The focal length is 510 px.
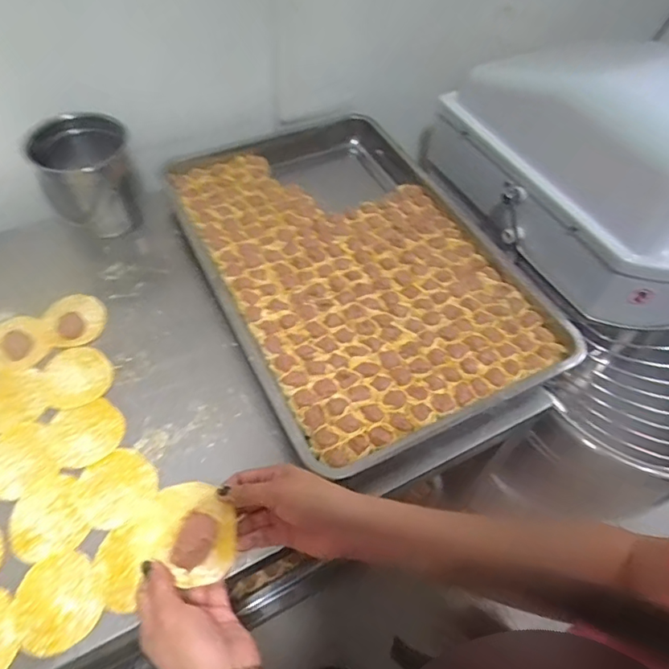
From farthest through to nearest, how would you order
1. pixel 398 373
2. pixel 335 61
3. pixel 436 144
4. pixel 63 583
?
pixel 335 61
pixel 436 144
pixel 398 373
pixel 63 583

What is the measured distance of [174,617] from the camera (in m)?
0.356

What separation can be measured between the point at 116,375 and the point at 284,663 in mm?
961

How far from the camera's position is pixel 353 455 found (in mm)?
553

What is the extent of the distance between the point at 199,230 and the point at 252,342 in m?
0.231

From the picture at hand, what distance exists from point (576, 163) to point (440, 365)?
1.708ft

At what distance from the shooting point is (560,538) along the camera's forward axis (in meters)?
0.390

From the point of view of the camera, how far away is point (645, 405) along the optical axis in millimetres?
773

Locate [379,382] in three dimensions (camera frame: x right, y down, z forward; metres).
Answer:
(0.054, 0.057, 0.617)

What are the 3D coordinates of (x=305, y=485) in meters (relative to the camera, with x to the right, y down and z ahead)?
(-0.024, 0.121, 0.412)

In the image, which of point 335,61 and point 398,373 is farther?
point 335,61

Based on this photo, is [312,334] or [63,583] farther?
[312,334]

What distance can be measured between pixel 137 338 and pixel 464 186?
2.033 feet

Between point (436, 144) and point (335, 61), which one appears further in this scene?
point (335, 61)

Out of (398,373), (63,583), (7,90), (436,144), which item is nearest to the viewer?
(63,583)

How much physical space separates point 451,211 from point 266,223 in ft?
0.932

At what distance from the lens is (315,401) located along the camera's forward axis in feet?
1.951

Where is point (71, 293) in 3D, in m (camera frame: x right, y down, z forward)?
(-0.370, -0.058, 0.725)

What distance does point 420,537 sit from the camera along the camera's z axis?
1.289ft

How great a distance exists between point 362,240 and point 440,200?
0.150 m

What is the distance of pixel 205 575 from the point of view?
16.19 inches

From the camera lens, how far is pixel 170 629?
1.148 feet

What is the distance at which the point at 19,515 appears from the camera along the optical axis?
532mm
